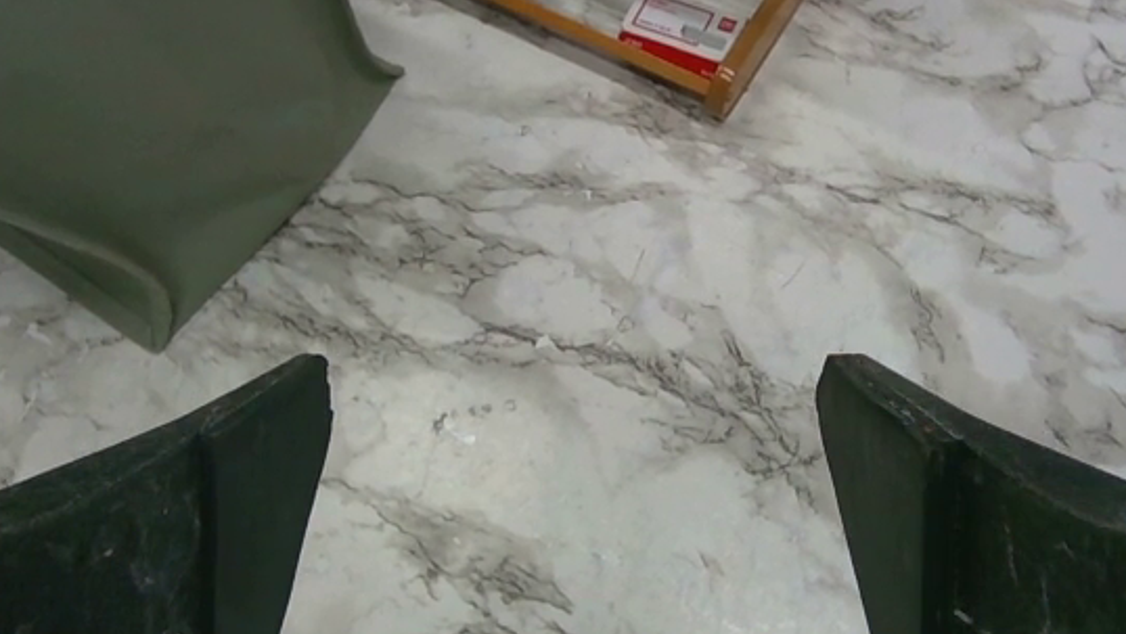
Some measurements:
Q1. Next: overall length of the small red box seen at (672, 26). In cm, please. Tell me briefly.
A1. About 6.6 cm, I think.

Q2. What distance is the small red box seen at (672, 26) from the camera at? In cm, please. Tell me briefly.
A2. 49.2 cm.

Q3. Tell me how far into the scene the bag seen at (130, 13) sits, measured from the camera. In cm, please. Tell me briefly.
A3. Roughly 31.9 cm.

